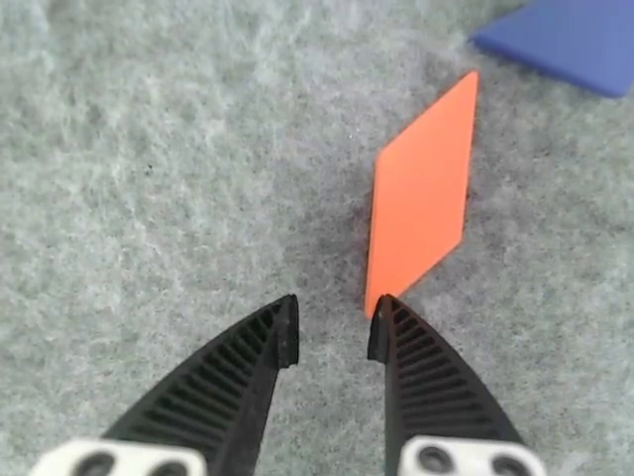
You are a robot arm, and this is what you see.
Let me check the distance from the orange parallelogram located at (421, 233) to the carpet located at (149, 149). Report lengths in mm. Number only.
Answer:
82
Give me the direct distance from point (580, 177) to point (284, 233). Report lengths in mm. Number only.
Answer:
91
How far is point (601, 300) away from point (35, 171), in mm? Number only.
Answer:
175
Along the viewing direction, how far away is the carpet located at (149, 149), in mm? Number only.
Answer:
130
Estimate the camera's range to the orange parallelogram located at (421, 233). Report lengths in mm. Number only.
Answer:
129
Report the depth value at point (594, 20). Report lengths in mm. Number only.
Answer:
123
